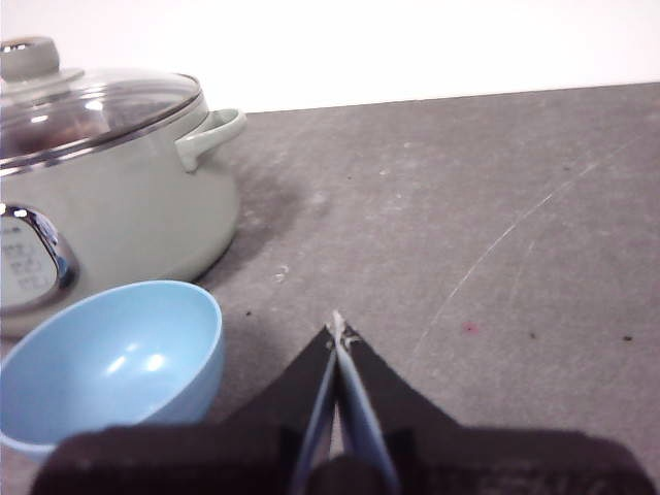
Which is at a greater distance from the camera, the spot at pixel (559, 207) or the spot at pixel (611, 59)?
It would be the spot at pixel (611, 59).

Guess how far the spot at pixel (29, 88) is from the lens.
It's roughly 333 millimetres from the lens.

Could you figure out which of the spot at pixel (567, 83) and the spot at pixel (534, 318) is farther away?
I'd go with the spot at pixel (567, 83).

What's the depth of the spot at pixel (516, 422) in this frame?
Roughly 240 millimetres from the viewpoint.

